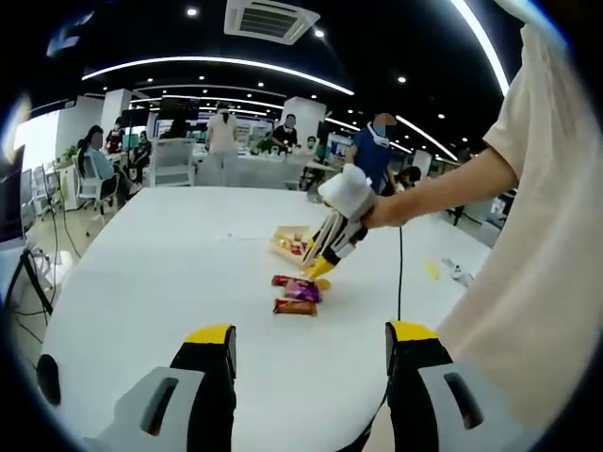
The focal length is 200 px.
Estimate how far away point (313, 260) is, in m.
0.405
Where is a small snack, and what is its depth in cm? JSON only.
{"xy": [284, 306], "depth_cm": 36.5}
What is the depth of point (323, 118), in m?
5.111
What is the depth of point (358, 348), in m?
0.309
